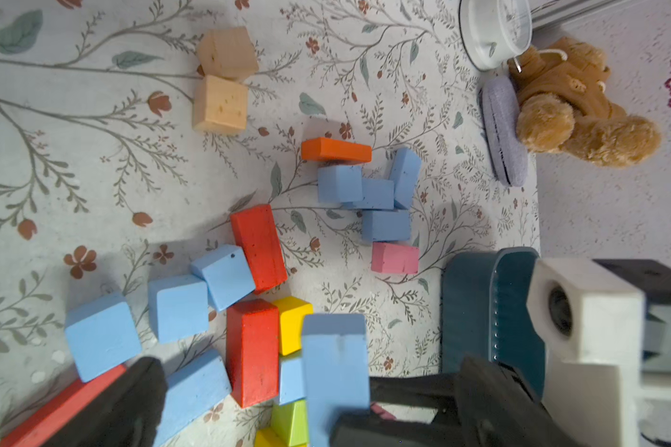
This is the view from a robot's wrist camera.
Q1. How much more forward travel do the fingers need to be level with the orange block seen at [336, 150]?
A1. 20.5cm

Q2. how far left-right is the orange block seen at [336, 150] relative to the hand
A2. right 1.7cm

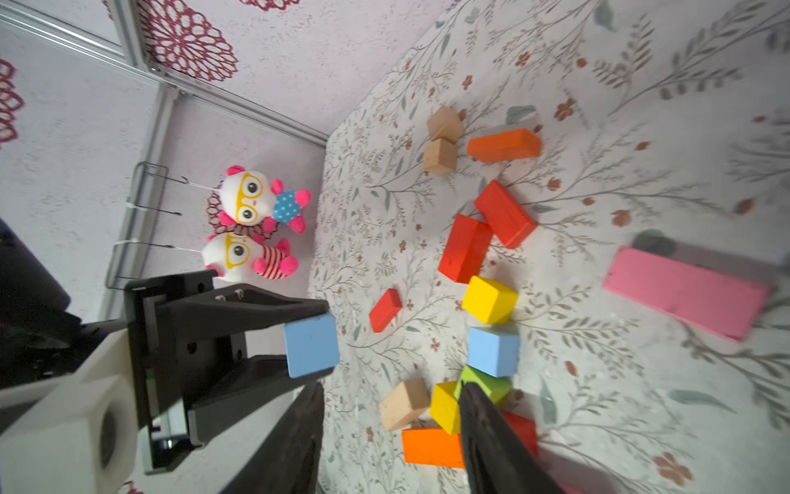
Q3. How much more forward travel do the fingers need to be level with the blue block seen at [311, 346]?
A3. 5.3cm

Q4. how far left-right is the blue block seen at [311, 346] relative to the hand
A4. left 4.7cm

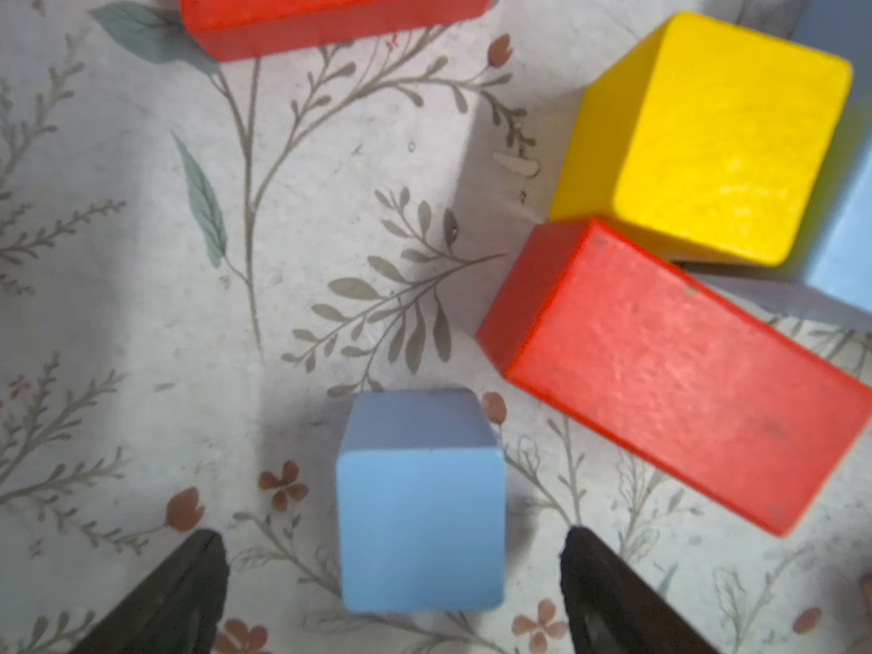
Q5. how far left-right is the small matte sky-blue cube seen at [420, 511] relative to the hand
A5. right 0.3cm

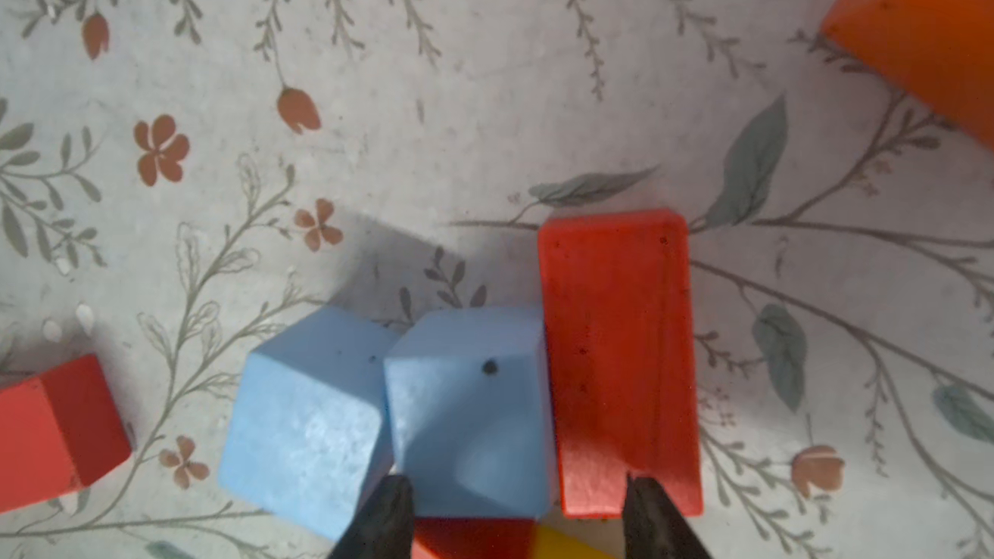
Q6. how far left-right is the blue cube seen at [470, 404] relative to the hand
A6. left 1.0cm

